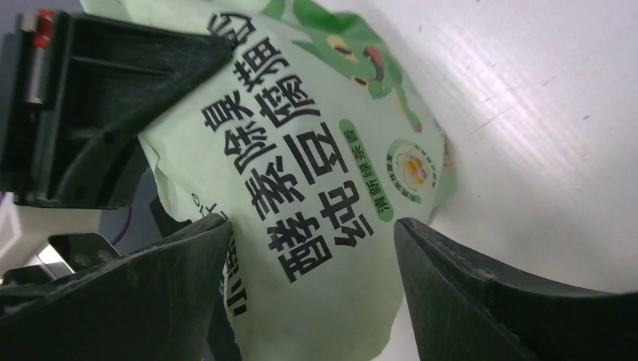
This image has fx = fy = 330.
Query: need distance the surface at 31,280 to the surface at 311,230
A rough figure will do.
Result: 15 cm
Query: how far apart the surface at 407,347 and the surface at 173,64
A rough figure will do.
Result: 30 cm
Query: Depth reading at the surface at 403,115? A rough figure will do.
Result: 20 cm
